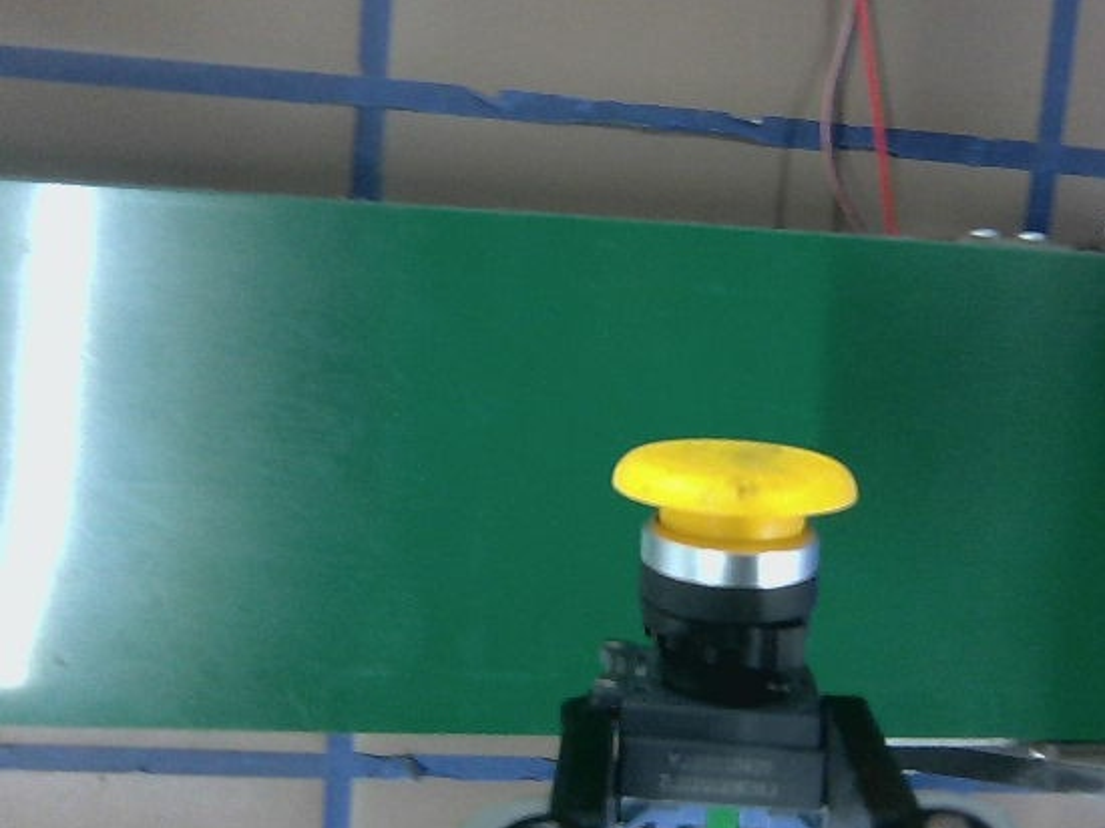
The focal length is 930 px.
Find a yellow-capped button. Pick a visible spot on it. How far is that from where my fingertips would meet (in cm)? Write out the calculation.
Where the fingertips would meet: pixel (715, 752), depth ≈ 16.0 cm
Yellow-capped button: pixel (716, 491), depth ≈ 15.2 cm
Forward = object depth - fingertip depth = 15.2 - 16.0 = -0.8 cm
Right of the fingertips ≈ -0.1 cm
Down from the fingertips ≈ -4.5 cm
Total distance = √(forward² + right² + down²) = √((-0.8)² + (-0.1)² + (-4.5)²) = 4.6 cm
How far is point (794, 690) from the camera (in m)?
0.154
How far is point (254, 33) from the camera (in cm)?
30.5
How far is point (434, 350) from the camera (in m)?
0.256
